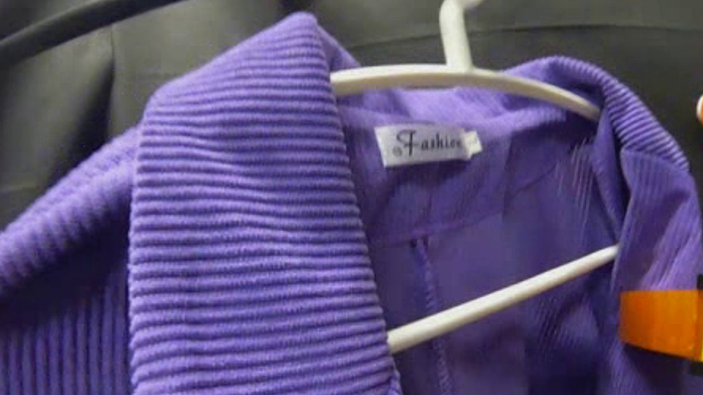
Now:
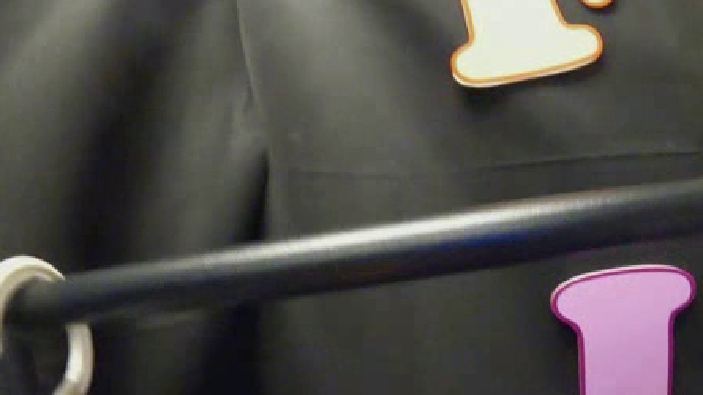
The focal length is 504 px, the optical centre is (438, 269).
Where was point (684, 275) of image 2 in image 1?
hidden
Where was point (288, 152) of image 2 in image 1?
[133, 60]
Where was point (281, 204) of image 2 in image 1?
[122, 100]
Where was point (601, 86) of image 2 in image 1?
out of view
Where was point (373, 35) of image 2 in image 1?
out of view
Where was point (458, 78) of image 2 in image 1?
out of view
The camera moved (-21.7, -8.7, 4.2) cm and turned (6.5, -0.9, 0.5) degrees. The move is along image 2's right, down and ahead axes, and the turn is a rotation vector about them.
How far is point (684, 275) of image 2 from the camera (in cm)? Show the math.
Same point in image 1: hidden, so can't triangulate
Depth ~ 46.7 cm
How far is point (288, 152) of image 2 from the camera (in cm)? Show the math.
Same point in image 1: (133, 60)
Lens distortion: too large to triangulate
Depth ~ 48.3 cm
